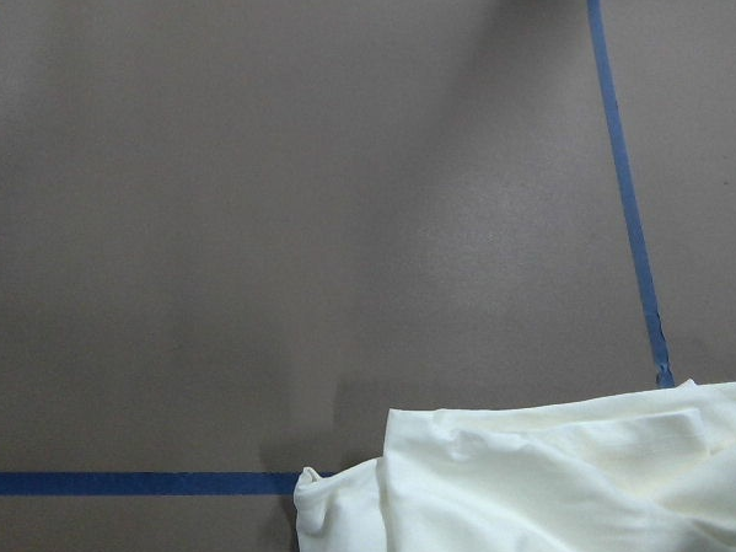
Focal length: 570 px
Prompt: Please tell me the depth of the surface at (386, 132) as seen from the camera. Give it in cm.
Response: 35.1 centimetres

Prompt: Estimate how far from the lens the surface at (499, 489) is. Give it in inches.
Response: 10.8 inches

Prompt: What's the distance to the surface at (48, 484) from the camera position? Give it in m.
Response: 0.254 metres

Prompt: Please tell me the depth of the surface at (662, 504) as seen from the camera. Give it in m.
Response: 0.284 metres

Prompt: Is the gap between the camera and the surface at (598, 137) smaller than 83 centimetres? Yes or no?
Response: Yes

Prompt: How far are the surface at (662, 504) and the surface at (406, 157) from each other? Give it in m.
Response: 0.231 metres

